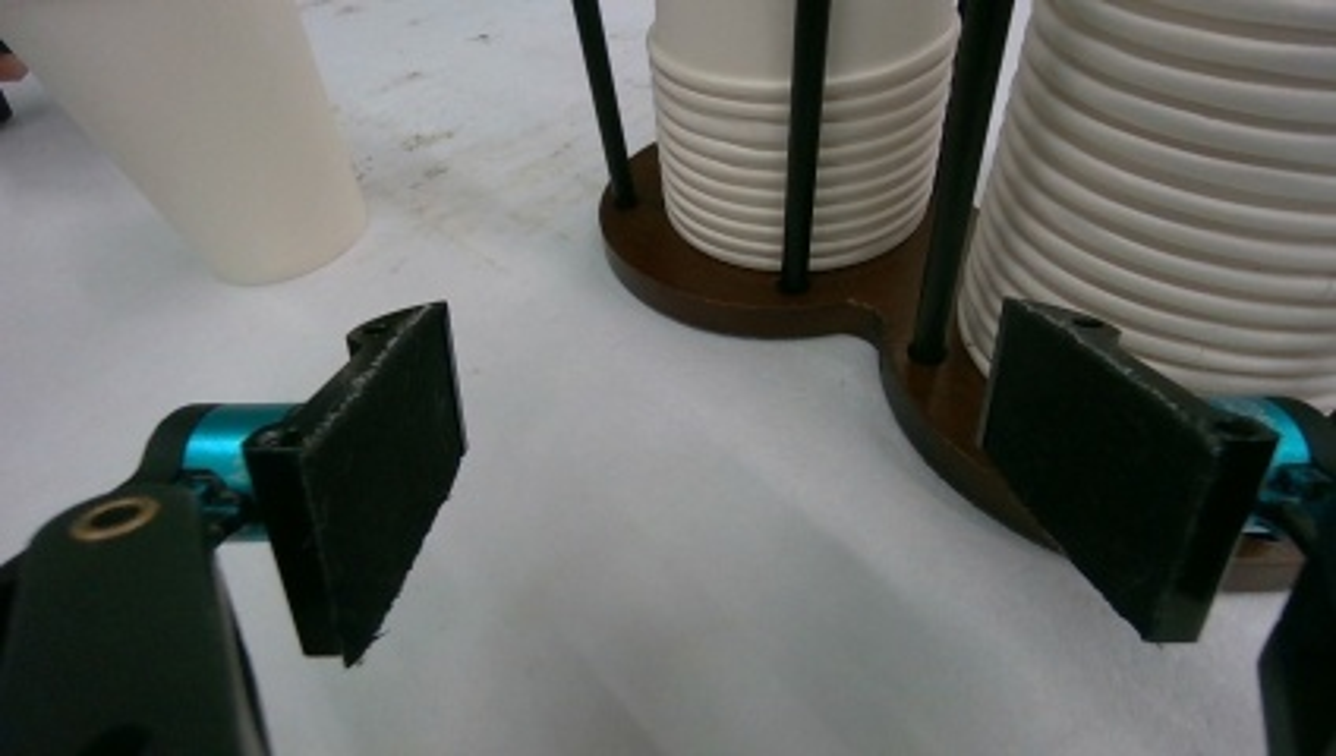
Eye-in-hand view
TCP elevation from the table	3.6 centimeters.
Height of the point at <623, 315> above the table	0.0 centimeters.
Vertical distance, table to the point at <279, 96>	5.2 centimeters.
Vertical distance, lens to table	12.1 centimeters.
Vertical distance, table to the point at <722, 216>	2.5 centimeters.
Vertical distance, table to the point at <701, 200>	2.8 centimeters.
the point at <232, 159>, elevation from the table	4.2 centimeters.
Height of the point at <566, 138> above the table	0.0 centimeters.
